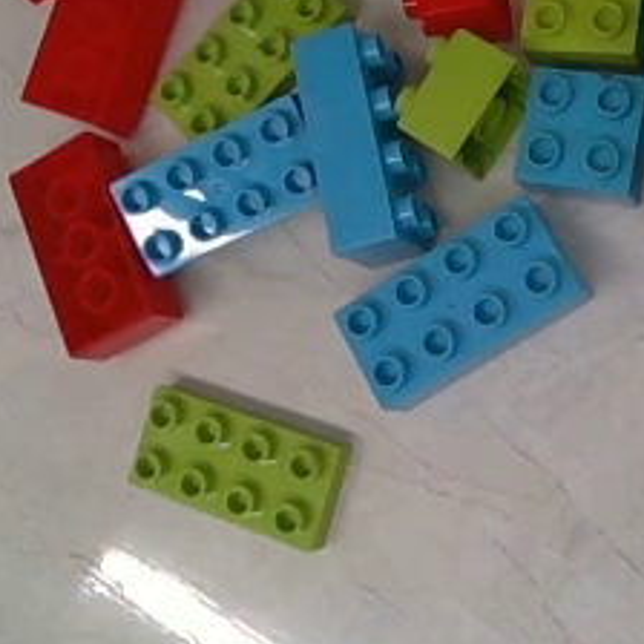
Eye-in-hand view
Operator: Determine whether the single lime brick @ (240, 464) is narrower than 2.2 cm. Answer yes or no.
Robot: No
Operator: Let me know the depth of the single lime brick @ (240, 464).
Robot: ~332 mm
